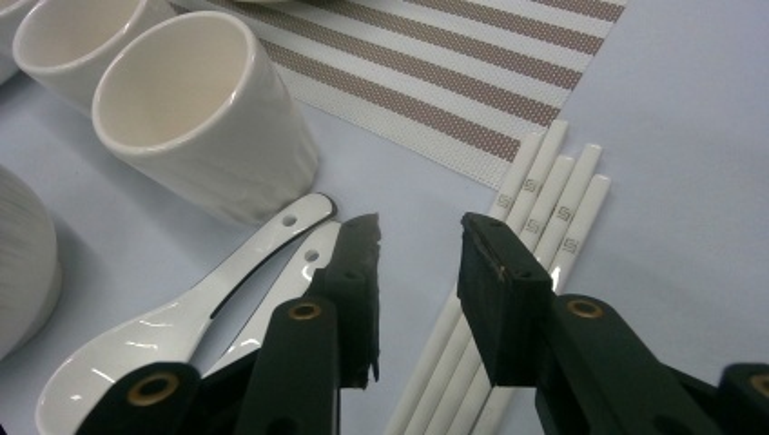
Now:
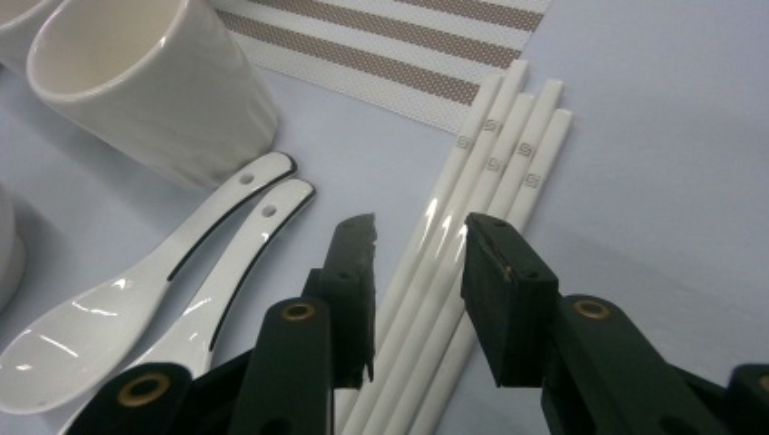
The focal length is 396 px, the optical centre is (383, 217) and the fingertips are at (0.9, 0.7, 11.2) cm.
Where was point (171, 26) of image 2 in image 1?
[239, 83]
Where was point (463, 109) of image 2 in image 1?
[502, 164]
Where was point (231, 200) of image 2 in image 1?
[274, 241]
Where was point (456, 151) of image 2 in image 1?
[496, 209]
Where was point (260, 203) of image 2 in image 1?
[302, 246]
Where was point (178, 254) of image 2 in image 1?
[221, 292]
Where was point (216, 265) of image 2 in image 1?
[260, 306]
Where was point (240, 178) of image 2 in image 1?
[282, 219]
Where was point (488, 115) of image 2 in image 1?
[528, 174]
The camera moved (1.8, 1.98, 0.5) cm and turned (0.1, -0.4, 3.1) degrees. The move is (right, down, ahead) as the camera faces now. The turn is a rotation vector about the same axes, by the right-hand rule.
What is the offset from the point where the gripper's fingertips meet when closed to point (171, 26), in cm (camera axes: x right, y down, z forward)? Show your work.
In image 1: (239, 83)
Lens distortion: small
With the camera's turn undone = (239, 83) rotated by (-0.1, 0.4, -3.1) degrees = (235, 92)
Parallax in y = 92 - 26 = 66 px
Pixels from centre = 92 - 217 = -125 px
Depth = (focal length * move down - pixels from centre * move ahead) / parallax = (396 * 1.98 - (-125) * 0.5) / 66 = (784.08 - (-62.5)) / 66 = 846.58 / 66 = 12.8 cm
Right of the camera: about -7.0 cm
Down from the camera: about -6.3 cm
From the fingertips = (right, down, depth) - fingertips = (-7.0, -6.3, 12.8) - (0.9, 0.7, 11.2) = (-7.9, -7.0, 1.6) cm
Between the fingers? no
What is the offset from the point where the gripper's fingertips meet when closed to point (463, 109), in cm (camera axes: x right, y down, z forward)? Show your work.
In image 1: (502, 164)
Lens distortion: small
With the camera's turn undone = (502, 164) rotated by (-0.1, 0.4, -3.1) degrees = (502, 158)
Parallax in y = 158 - 109 = 49 px
Pixels from centre = 158 - 217 = -59 px
Depth = (focal length * move down - pixels from centre * move ahead) / parallax = (396 * 1.98 - (-59) * 0.5) / 49 = (784.08 - (-29.5)) / 49 = 813.58 / 49 = 16.6 cm
Right of the camera = (x - centre x) * depth / focal length = (463 - 383) * 16.6 / 396 = 3.4 cm
Down from the camera = (y - centre y) * depth / focal length = (109 - 217) * 16.6 / 396 = -4.5 cm
From the fingertips = (right, down, depth) - fingertips = (3.4, -4.5, 16.6) - (0.9, 0.7, 11.2) = (2.5, -5.2, 5.4) cm
Between the fingers? no
